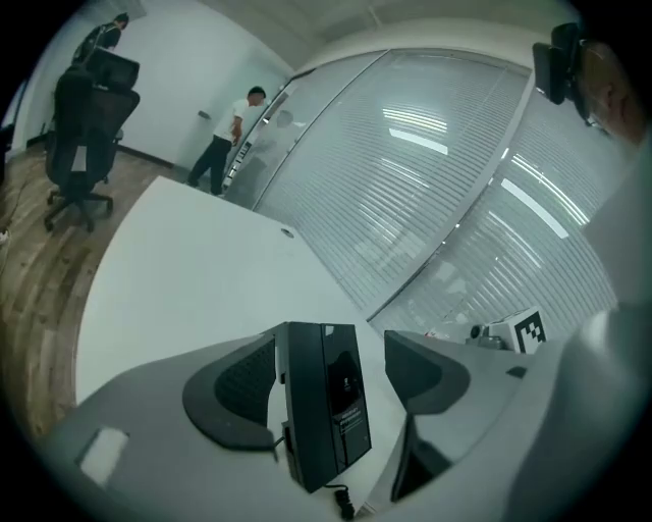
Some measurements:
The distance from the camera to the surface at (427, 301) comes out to 0.421 metres.
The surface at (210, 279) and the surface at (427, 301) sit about 0.570 metres from each other.
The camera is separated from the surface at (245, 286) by 0.308 metres.
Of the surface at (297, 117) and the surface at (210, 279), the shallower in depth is the surface at (210, 279).
